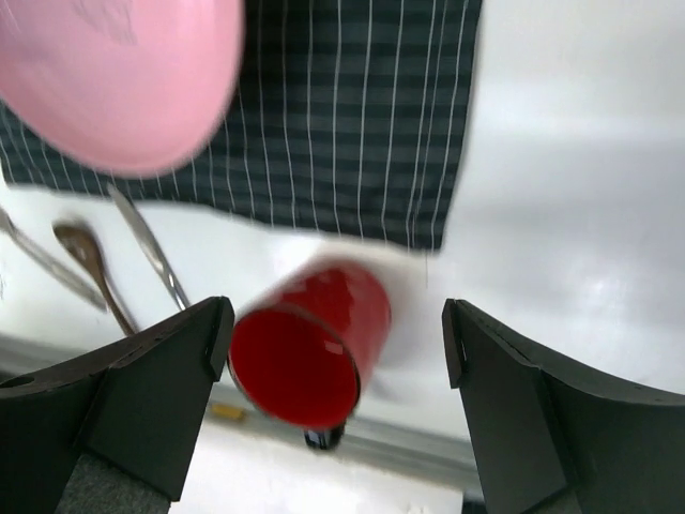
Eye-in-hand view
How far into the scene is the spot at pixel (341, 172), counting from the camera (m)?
0.270
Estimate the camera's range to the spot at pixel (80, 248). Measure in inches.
14.9
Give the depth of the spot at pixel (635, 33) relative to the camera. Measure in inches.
7.9
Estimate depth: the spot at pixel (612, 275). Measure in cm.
24.3
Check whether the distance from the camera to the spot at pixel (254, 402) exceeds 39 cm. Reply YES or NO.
NO
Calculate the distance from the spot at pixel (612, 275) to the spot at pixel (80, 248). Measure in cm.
42.3
